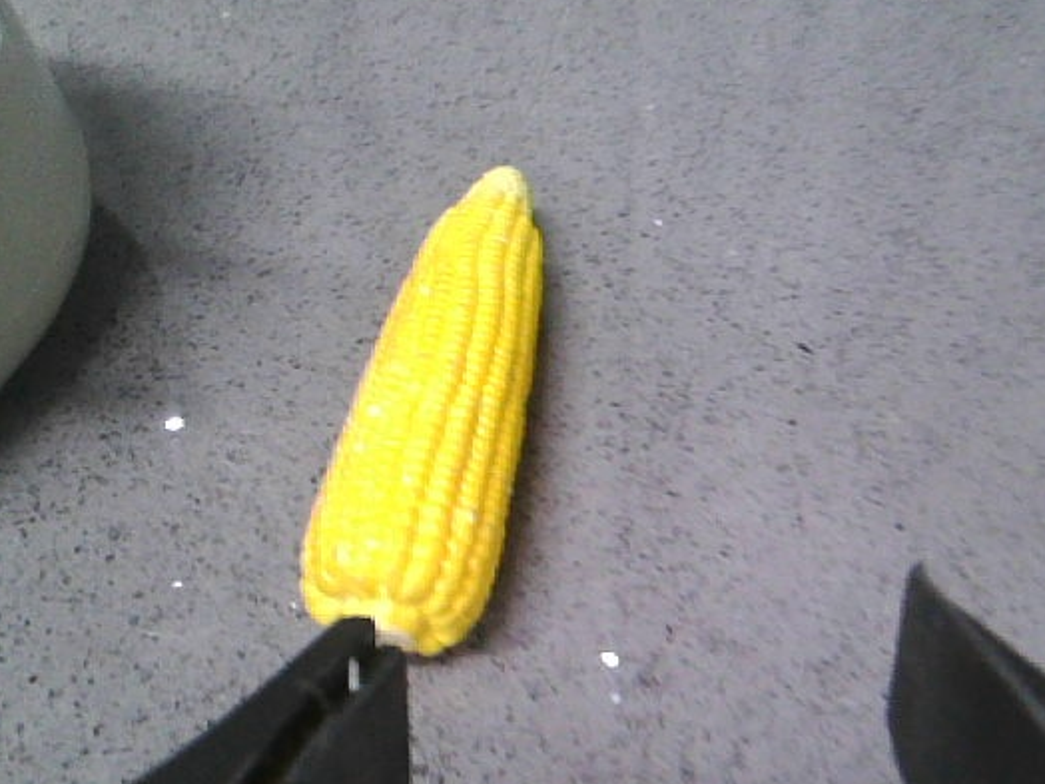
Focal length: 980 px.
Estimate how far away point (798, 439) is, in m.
0.323
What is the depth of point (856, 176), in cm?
40.5
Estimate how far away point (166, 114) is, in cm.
41.5
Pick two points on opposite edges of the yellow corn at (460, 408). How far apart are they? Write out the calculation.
Actual span: about 4.8 cm
Edges: (362, 378), (524, 428)
Apparent span = sqrt((524 - 362)^2 + (428 - 378)^2) = 170 px
